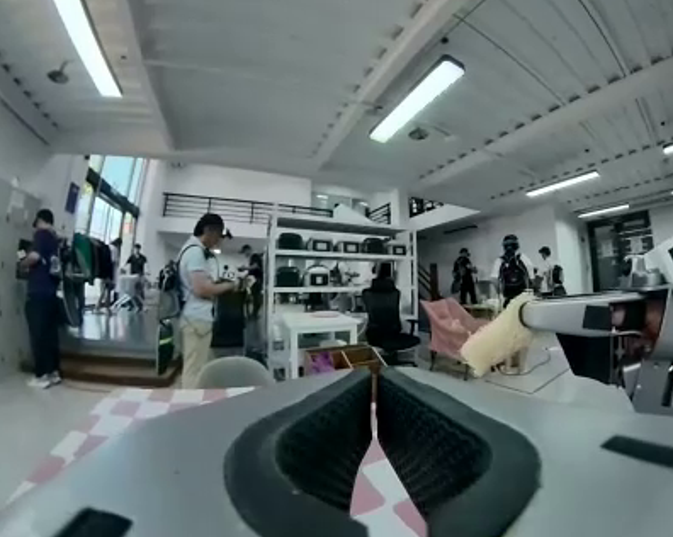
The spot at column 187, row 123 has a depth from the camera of 2.6 m.
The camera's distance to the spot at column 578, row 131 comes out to 2.1 m.
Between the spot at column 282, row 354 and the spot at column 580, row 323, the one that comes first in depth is the spot at column 580, row 323.
